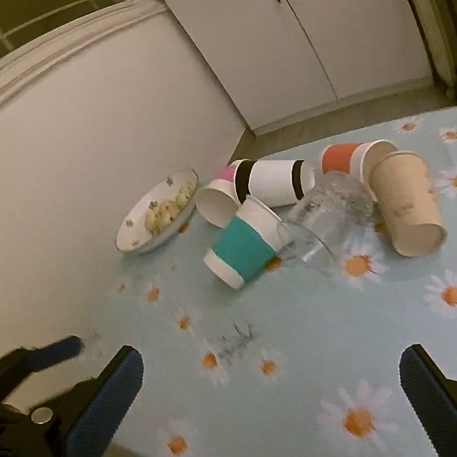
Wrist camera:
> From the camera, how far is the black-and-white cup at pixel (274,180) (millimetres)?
394 millimetres
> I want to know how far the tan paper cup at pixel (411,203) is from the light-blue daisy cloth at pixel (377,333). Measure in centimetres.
11.8 centimetres
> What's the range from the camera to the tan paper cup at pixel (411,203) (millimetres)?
259 millimetres
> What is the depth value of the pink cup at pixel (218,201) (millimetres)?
436 millimetres
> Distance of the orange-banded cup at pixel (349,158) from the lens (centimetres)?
32.6 centimetres
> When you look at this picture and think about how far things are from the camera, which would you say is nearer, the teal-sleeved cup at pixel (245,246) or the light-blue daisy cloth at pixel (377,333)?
The light-blue daisy cloth
